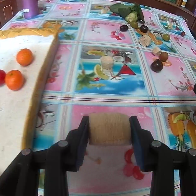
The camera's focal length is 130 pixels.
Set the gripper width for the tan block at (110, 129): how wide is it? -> 3.4 cm
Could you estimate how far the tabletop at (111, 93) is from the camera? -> 20.8 cm
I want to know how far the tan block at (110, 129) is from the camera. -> 9.5 cm
